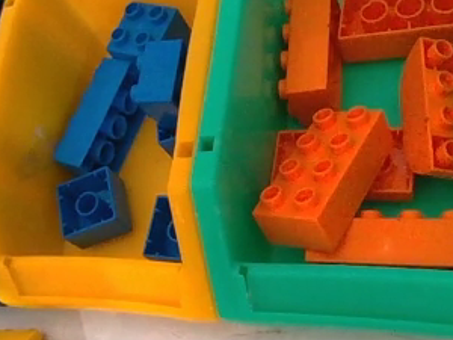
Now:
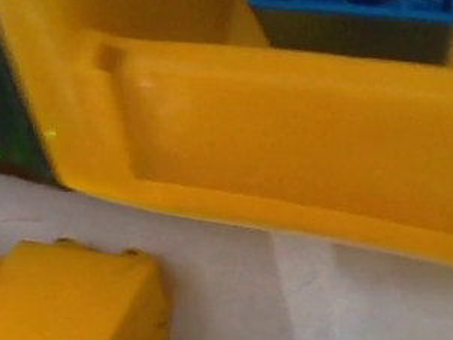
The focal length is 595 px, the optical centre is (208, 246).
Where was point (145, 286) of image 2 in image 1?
[33, 338]
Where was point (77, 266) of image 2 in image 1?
[9, 334]
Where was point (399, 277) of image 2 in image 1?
[120, 325]
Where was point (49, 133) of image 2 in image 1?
out of view
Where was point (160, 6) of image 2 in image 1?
[29, 244]
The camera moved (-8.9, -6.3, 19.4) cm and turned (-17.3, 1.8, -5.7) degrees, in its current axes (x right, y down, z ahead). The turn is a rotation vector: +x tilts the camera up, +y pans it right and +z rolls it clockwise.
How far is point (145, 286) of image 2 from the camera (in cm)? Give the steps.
Match in image 1: (33, 338)
Lens distortion: small
Without the rotation = (33, 338) rotated by (17.3, -1.8, 5.7) degrees = (12, 138)
Shift in y = 138 − 286 = -148 px
Pixels from centre = 138 − 246 = -108 px
Depth = (focal length × move down − pixels from centre × move ahead) ÷ shift = (595 × (-6.3) − (-108) × 19.4) ÷ (-148) = (-3748.5 − (-2095.2)) ÷ (-148) = -1653.3 ÷ (-148) = 11.2 cm
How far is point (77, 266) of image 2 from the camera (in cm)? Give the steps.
Match in image 1: (9, 334)
Lens distortion: small
Without the rotation = (9, 334) rotated by (17.3, -1.8, 5.7) degrees = (-12, 132)
Shift in y = 132 − 266 = -134 px
Pixels from centre = 132 − 246 = -114 px
Depth = (focal length × move down − pixels from centre × move ahead) ÷ shift = (595 × (-6.3) − (-114) × 19.4) ÷ (-134) = (-3748.5 − (-2211.6)) ÷ (-134) = -1536.9 ÷ (-134) = 11.5 cm
